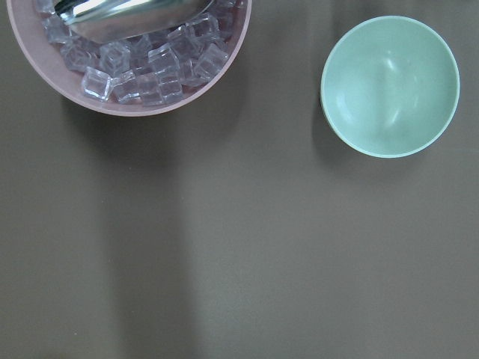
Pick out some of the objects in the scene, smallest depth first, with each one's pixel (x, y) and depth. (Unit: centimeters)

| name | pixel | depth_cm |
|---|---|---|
| metal scoop | [97, 21] | 29.1 |
| pink bowl | [45, 58] | 30.3 |
| clear ice cube | [206, 25] | 31.3 |
| clear ice cube | [56, 31] | 31.4 |
| clear ice cube | [212, 60] | 31.5 |
| clear ice cube | [139, 46] | 31.6 |
| clear ice cube | [157, 38] | 31.7 |
| clear ice cube | [114, 58] | 31.8 |
| clear ice cube | [182, 43] | 31.8 |
| clear ice cube | [96, 84] | 31.9 |
| clear ice cube | [75, 58] | 32.0 |
| clear ice cube | [163, 58] | 32.1 |
| clear ice cube | [225, 21] | 32.2 |
| clear ice cube | [188, 77] | 32.4 |
| clear ice cube | [126, 86] | 32.7 |
| clear ice cube | [171, 89] | 32.8 |
| clear ice cube | [149, 90] | 32.9 |
| mint green bowl | [390, 86] | 37.8 |

